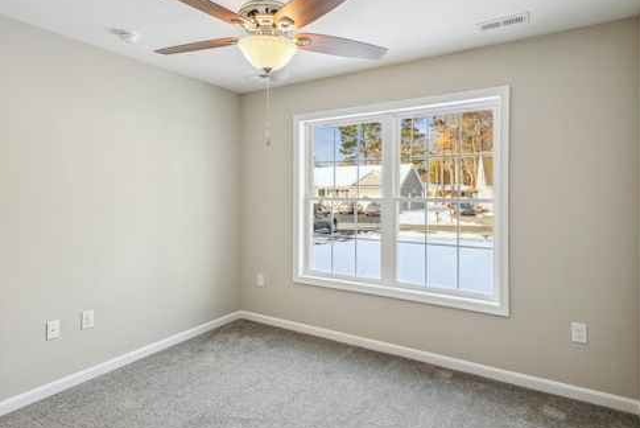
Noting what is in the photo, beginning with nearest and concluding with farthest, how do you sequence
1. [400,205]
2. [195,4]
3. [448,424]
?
[195,4] → [448,424] → [400,205]

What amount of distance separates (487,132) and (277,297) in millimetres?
2573

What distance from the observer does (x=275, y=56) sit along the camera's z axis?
74.9 inches

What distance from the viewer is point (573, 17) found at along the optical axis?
8.33ft

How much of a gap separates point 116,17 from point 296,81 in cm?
177

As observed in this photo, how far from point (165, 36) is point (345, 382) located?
2.84m

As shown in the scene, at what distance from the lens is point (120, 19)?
100 inches

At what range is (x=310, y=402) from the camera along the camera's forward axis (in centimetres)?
273

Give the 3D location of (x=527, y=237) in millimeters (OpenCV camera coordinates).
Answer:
(1509, 168, 2933)

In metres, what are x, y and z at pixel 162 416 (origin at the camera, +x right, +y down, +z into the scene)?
(-0.99, 1.28, 2.52)

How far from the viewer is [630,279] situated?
2593 millimetres

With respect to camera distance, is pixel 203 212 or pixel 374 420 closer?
pixel 374 420

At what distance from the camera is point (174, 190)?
12.2 feet

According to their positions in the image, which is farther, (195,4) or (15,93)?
(15,93)

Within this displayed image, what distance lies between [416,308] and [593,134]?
6.01 ft

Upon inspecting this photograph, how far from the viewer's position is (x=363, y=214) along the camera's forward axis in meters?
3.87

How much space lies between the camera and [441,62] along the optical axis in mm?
3229

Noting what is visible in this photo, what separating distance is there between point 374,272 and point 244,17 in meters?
2.57

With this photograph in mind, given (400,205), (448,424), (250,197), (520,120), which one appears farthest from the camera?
(250,197)

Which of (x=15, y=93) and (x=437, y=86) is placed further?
(x=437, y=86)

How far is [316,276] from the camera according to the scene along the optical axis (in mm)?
4060

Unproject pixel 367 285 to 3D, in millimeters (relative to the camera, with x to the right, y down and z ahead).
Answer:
(434, 662, 3687)

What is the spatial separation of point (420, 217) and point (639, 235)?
150 centimetres
